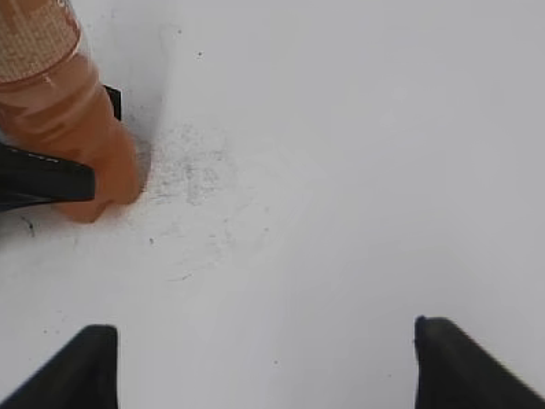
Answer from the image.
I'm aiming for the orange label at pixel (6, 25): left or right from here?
Pretty sure it's left.

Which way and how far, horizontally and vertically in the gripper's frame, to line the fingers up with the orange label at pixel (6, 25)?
Move 4.0 in to the left and 1.4 in up.

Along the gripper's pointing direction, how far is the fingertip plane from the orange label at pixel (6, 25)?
Close to 7.3 in.

